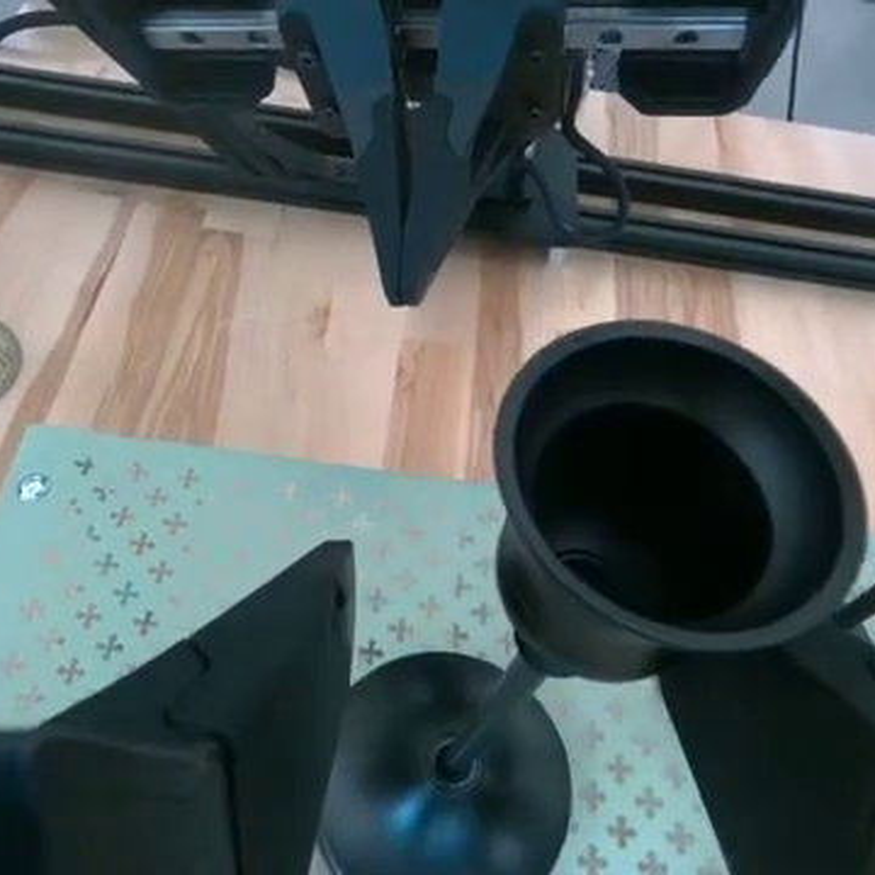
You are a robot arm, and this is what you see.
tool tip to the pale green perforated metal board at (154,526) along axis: 118 millimetres
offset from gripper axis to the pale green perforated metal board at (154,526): 94 millimetres to the left, 51 millimetres down
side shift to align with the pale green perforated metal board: 94 millimetres to the left
